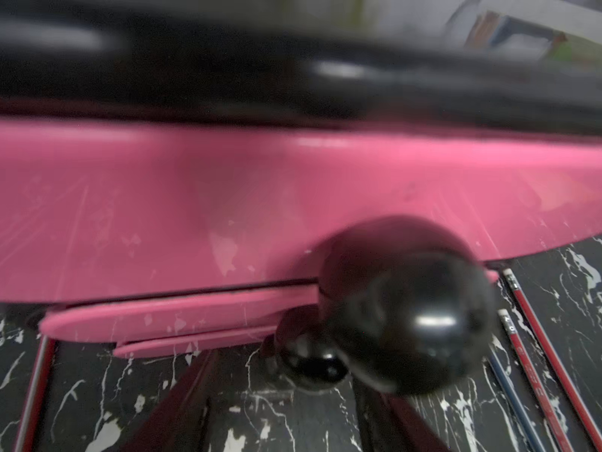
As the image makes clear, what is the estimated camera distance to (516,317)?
0.243m

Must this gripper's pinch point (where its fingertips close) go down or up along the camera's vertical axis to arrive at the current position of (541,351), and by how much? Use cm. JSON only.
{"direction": "down", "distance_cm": 5.3}

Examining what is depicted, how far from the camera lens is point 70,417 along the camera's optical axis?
13.6 cm

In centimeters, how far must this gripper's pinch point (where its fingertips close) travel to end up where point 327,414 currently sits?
10.1

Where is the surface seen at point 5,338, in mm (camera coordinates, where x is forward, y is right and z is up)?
(143, -178, -63)

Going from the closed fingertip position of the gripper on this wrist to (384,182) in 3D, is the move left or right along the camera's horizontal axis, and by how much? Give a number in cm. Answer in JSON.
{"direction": "right", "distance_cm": 2.0}

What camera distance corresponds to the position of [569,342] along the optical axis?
0.804 feet

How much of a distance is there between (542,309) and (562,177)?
11.07 inches

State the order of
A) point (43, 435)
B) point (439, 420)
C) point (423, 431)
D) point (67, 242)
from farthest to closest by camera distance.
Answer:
point (439, 420), point (43, 435), point (423, 431), point (67, 242)

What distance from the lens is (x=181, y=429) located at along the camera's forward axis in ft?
0.211

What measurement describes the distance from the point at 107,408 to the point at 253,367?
8.5 centimetres

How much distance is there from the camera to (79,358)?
0.486ft

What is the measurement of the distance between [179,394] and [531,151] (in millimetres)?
97

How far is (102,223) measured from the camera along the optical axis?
4.0 centimetres

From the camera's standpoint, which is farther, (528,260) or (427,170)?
(528,260)

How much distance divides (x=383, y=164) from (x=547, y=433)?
27.8cm

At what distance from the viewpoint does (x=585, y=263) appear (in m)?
0.299

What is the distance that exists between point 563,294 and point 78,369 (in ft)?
1.366

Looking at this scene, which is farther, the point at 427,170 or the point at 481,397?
the point at 481,397

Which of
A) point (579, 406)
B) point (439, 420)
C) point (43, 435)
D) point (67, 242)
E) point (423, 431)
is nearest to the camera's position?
point (67, 242)

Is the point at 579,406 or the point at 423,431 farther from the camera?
the point at 579,406

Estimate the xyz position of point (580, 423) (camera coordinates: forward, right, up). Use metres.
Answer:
(0.212, 0.217, -0.143)

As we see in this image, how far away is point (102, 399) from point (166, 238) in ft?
0.534

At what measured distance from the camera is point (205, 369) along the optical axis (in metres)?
0.083

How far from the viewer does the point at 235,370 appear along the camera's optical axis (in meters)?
0.166

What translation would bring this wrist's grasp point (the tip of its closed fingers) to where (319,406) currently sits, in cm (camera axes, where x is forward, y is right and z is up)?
(7.4, 1.7, -6.3)

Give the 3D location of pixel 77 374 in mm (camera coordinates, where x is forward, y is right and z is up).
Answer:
(144, -134, -83)
